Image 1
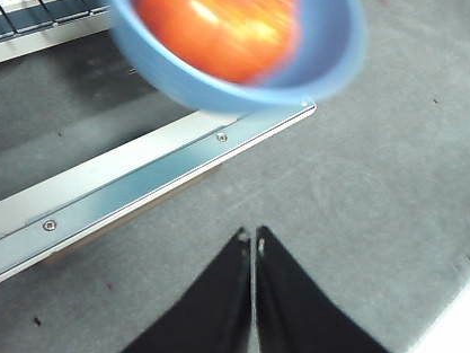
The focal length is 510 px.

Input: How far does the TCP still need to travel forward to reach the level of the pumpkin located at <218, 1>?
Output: The pumpkin located at <218, 1>: 0.15 metres.
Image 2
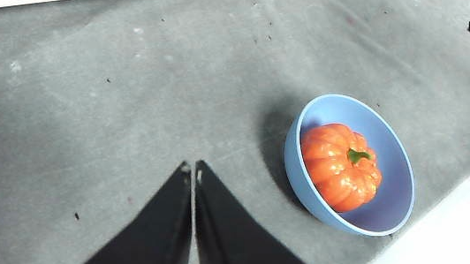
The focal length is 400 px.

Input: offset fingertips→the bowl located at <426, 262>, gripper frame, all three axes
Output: You'd move 0.25 metres to the right, 0.26 metres down and 0.23 metres forward.
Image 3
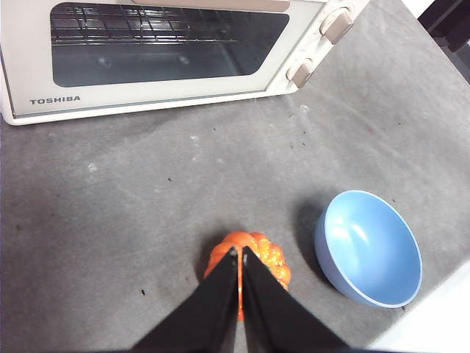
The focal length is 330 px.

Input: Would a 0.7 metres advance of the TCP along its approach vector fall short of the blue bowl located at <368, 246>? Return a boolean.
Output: false
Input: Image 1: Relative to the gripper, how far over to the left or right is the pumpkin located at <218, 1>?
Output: Roughly 0.02 metres to the left.
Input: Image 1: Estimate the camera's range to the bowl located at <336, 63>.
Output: Approximately 0.27 metres.
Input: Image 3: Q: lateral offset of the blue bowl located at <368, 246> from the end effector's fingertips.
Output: Looks like 0.17 metres to the right.
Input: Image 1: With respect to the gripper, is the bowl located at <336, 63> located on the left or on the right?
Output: Right!
